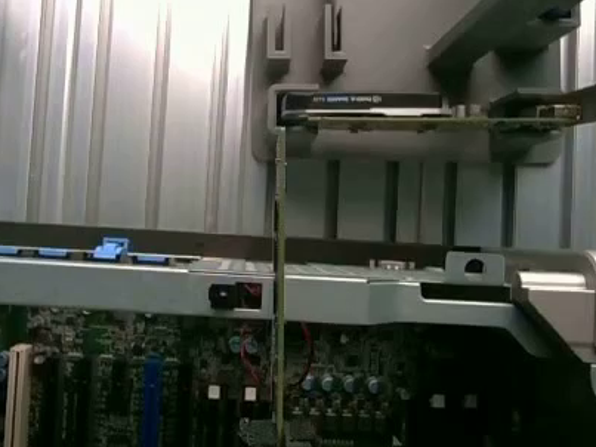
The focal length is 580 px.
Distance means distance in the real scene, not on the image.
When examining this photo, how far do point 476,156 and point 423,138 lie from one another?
0.126 ft

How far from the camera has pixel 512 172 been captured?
40.4 cm

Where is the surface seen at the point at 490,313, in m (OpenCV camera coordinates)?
(0.077, 0.036, 0.242)

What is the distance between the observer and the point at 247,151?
1.259 feet

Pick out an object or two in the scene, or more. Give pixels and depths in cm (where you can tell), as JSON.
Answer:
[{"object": "ram", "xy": [281, 298]}, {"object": "expansion card", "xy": [429, 114], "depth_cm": 31.7}]

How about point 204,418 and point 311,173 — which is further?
point 311,173

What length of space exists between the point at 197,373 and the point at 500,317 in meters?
0.194

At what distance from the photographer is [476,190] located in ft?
1.314

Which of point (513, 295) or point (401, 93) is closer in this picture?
point (513, 295)

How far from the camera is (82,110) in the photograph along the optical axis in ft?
1.225

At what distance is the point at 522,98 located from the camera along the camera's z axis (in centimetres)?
36.6

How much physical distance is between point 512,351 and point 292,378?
13.0 cm

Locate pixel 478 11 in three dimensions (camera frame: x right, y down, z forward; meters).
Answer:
(0.095, -0.112, 0.314)

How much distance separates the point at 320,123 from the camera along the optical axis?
0.327 m

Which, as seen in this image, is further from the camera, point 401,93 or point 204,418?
point 204,418

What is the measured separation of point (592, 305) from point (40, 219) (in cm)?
31.1

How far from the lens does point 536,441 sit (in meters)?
0.313

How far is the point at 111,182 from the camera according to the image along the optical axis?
0.372m
